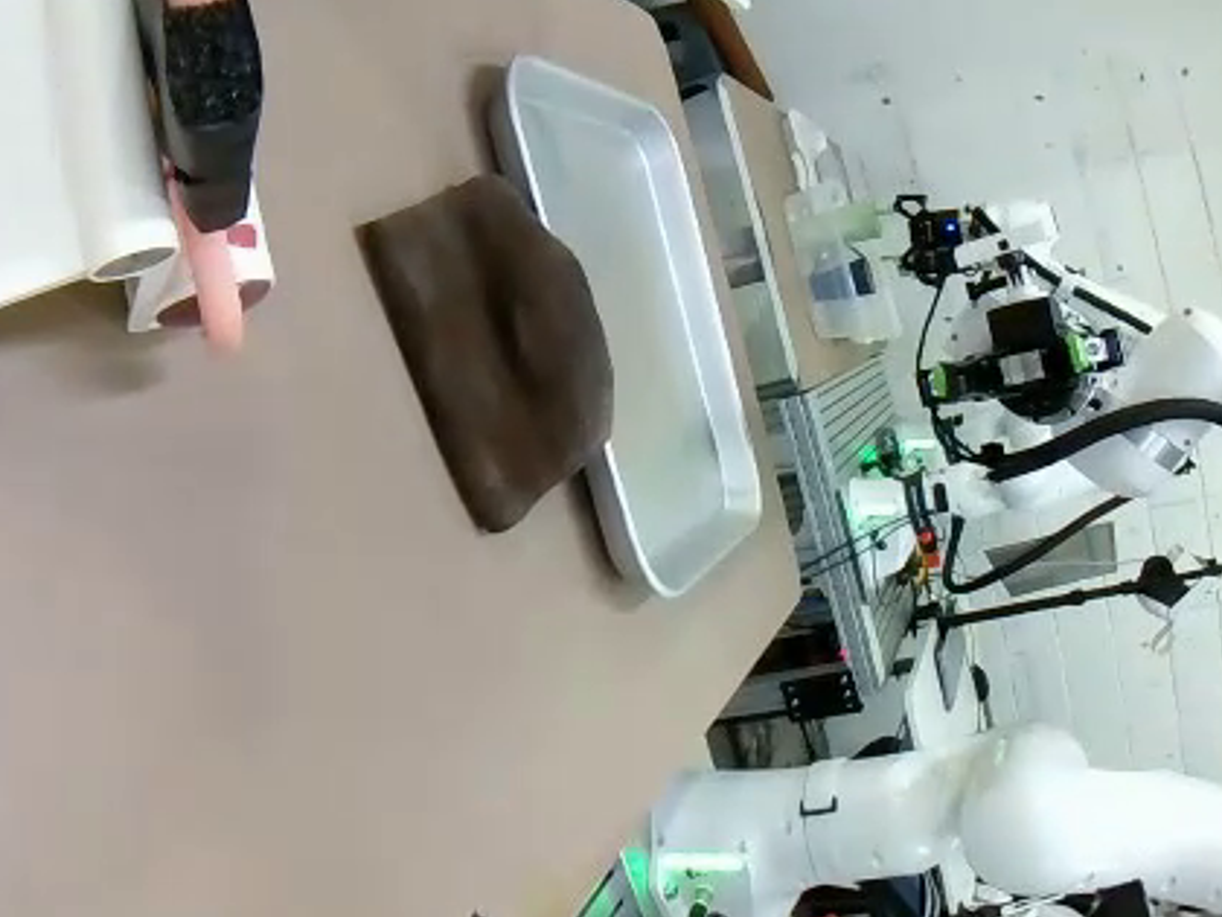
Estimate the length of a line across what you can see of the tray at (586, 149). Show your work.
Physical span ≈ 36.3 cm
Edges: (566, 69), (704, 572)
Span in the image = √((704 − 566)² + (572 − 69)²) = 522 px
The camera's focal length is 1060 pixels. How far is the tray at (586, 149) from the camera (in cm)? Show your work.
Depth = focal length × physical span ÷ span in the image = 1060 × 36.3 ÷ 522 = 73.7 cm
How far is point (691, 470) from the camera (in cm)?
80.8
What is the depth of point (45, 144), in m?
0.225
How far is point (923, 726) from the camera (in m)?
2.152
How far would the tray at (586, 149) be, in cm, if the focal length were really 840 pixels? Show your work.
Depth = focal length × physical span ÷ span in the image = 840 × 36.3 ÷ 522 = 58.4 cm
